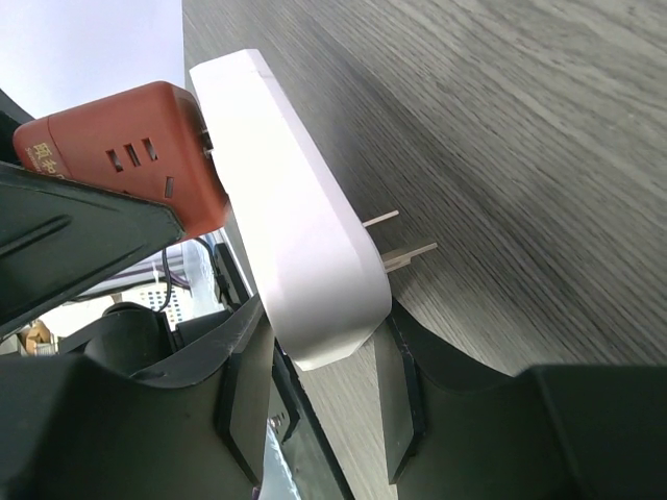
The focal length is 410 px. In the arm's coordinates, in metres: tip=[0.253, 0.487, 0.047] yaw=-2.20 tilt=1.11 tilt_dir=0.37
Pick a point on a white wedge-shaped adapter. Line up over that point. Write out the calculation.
White wedge-shaped adapter: at (291, 228)
Going straight down, the gripper lands at: (405, 277)
Gap right in the image ≈ 0.020 m (measured in the arm's xy plane; from this camera angle, the point appears left of the landing spot)
Gap up in the image ≈ 0.037 m
Image right, in the arm's axes = (cos(yaw), sin(yaw)) = (cos(-2.20), sin(-2.20)) = (-0.589, -0.808)
Image up, in the arm's axes = (-sin(yaw), cos(yaw)) = (0.808, -0.589)
Move = gap right × image right + gap up × image up = 0.020 × (-0.589, -0.808) + 0.037 × (0.808, -0.589) = (0.018, -0.038) m
Goal = tip + move = (0.253, 0.487) + (0.018, -0.038) = (0.271, 0.449) m
Length of the move = √(0.018² + (-0.038)²) = 0.042 m
Already lined up (within 0.02 m)? 0.042 ≥ 0.02, so no
